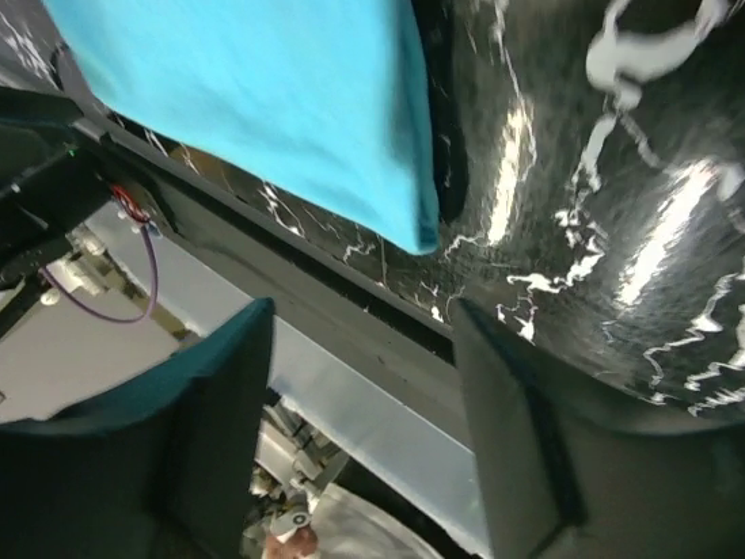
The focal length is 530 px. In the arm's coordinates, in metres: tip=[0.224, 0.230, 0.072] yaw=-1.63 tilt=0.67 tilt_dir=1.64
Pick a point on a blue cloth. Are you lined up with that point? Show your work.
Blue cloth: pixel (250, 33)
Where the gripper would land if lowered vertically: (484, 169)
Offset right in the picture ≈ -0.090 m
Offset up in the picture ≈ 0.025 m
Picture right, in the arm's axes = (cos(yaw), sin(yaw)) = (cos(-1.63), sin(-1.63)) = (-0.059, -0.998)
Picture up, in the arm's axes = (-sin(yaw), cos(yaw)) = (0.998, -0.059)
Move = offset right × picture right + offset up × picture up = -0.090 × (-0.059, -0.998) + 0.025 × (0.998, -0.059) = (0.030, 0.088) m
Goal = tip + move = (0.224, 0.230) + (0.030, 0.088) = (0.254, 0.318) m
Distance to move = √(0.030² + 0.088²) = 0.093 m
Lined up (within 0.02 m)? 0.093 ≥ 0.02, so no
